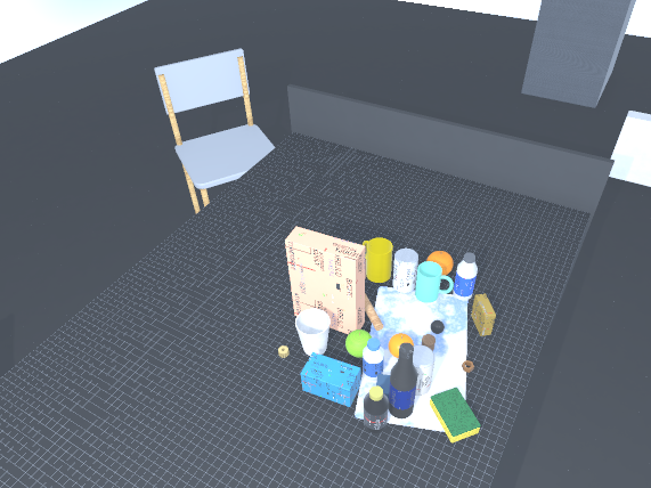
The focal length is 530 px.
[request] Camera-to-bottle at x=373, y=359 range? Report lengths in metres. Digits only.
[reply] 1.25
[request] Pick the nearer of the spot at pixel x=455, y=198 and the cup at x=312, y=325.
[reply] cup at x=312, y=325
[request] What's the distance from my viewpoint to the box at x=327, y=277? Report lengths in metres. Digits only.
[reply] 1.31
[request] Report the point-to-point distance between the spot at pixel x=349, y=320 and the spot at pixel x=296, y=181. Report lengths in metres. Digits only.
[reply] 0.75
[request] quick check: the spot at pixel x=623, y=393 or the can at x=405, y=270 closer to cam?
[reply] can at x=405, y=270
